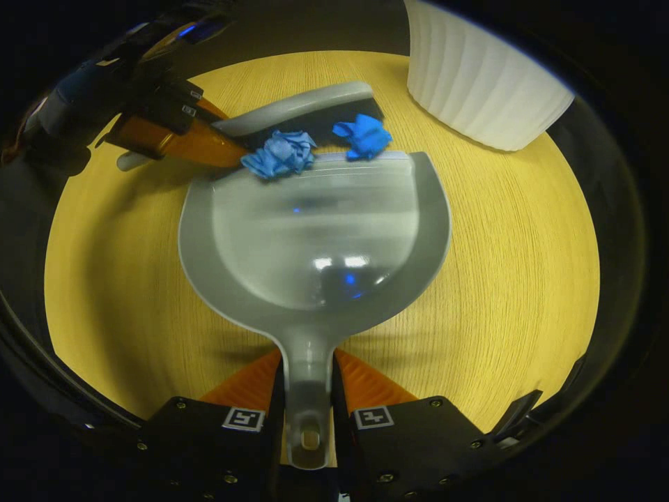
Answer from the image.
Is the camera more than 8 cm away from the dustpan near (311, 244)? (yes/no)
yes
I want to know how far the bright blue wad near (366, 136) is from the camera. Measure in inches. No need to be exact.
6 in
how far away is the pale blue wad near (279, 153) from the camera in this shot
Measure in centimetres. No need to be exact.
14 cm
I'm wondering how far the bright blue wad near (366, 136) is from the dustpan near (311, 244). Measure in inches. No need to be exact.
4 in
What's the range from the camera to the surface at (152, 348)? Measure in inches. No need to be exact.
5 in
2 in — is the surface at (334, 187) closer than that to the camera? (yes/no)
no
